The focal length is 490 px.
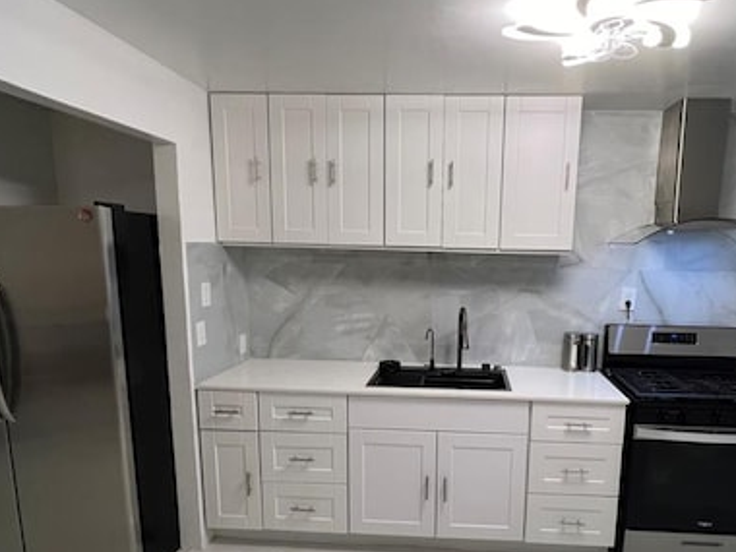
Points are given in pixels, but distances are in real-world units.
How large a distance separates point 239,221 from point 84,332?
0.95 metres

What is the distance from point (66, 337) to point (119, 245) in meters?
0.46

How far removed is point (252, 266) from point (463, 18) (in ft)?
6.48

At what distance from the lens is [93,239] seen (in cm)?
227

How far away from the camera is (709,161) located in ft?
7.80

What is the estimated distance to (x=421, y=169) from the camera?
269 centimetres

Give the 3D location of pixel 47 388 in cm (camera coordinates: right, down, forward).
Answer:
(-137, 52, 233)

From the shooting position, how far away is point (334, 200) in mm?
2785

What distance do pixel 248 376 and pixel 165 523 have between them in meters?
0.85

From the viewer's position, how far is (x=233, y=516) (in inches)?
105

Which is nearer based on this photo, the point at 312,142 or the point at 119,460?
the point at 119,460

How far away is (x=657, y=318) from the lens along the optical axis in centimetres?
271

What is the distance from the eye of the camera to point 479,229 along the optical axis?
264 cm

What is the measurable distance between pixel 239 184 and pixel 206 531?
1.92 meters

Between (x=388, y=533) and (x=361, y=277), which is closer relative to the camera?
(x=388, y=533)

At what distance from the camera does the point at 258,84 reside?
2.72 metres

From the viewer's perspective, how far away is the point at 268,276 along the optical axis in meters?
3.19

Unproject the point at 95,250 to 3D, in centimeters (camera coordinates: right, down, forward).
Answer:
(-111, -8, 227)

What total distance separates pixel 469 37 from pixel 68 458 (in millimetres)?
2486

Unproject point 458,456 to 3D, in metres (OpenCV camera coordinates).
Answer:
(0.48, 0.95, 2.40)
